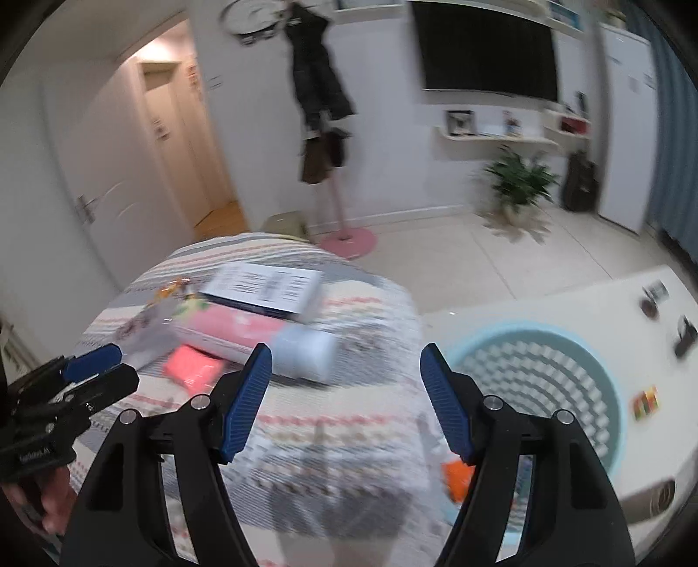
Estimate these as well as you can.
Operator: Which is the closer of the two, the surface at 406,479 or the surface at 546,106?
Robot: The surface at 406,479
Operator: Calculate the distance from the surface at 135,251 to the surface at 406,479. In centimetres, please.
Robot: 203.6 centimeters
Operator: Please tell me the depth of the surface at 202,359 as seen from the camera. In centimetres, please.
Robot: 22.0 centimeters
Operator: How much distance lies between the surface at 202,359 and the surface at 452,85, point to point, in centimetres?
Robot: 175.8 centimeters
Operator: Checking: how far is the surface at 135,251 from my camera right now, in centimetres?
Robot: 143.3 centimeters
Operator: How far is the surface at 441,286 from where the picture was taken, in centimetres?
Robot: 130.1 centimeters
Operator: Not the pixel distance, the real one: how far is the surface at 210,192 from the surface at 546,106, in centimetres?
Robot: 357.1 centimeters
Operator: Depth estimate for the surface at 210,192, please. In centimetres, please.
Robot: 289.0 centimeters
